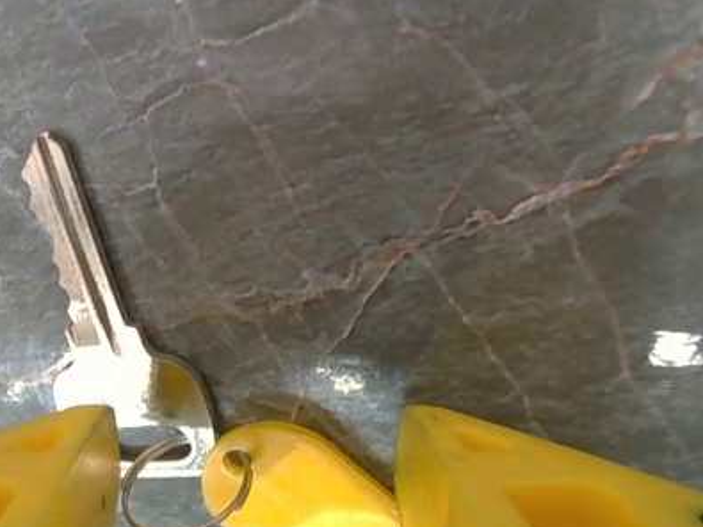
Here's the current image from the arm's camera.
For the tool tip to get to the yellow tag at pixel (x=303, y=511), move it 0.2 inches right, 0.5 inches down and 0.1 inches back.
